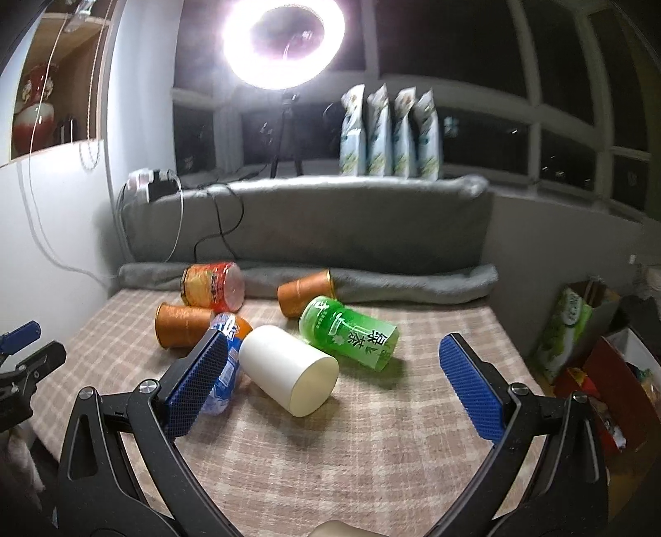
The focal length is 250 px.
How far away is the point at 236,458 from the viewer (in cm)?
17.6

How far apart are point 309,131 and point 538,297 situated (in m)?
1.109

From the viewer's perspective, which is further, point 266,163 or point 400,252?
point 266,163

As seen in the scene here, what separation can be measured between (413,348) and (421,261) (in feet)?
0.584

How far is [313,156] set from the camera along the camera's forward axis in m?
1.144

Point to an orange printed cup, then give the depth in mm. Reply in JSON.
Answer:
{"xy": [213, 287], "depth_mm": 363}

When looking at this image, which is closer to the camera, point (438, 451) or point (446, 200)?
point (438, 451)

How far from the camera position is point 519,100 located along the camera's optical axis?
0.821 m

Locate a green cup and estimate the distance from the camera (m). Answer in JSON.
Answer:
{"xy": [351, 335], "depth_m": 0.280}

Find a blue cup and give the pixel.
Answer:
[223,380]

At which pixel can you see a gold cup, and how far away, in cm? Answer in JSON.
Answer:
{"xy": [182, 326], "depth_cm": 29.5}

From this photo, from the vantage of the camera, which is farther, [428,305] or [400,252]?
[400,252]

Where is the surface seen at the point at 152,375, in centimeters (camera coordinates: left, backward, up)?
(24.6, -25.9, -15.6)

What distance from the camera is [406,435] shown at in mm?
198

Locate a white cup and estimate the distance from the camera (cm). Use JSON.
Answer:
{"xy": [289, 368], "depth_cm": 21.3}

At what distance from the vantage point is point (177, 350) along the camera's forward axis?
0.312m

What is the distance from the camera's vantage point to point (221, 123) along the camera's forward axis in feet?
3.272

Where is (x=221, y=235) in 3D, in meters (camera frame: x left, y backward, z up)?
(0.215, -0.462, 0.051)

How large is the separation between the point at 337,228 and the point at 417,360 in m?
0.249

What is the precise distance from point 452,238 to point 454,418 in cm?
30.5

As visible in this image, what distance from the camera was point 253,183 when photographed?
44.8cm

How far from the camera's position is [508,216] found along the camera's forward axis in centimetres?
38.7
